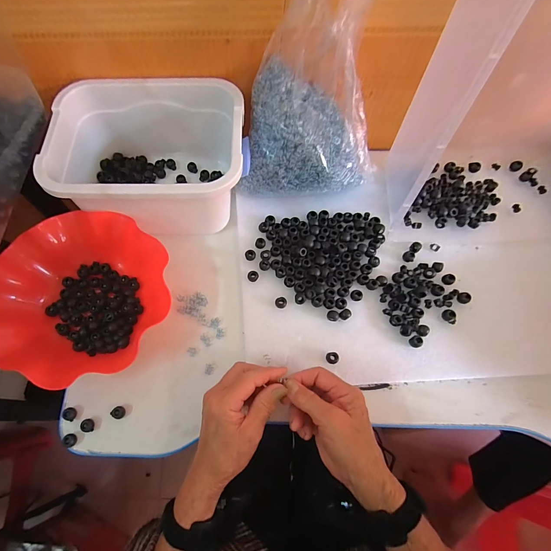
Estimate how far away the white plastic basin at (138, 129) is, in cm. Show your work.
Opposite edges: (35, 156), (241, 156)
Physical span ≈ 29.7 cm
Span in the image = 241 - 35 = 206 px
Focal length ≈ 300 px
Distance = focal length · physical span / span in the image = 300 · 29.7 / 206 = 43.3 cm
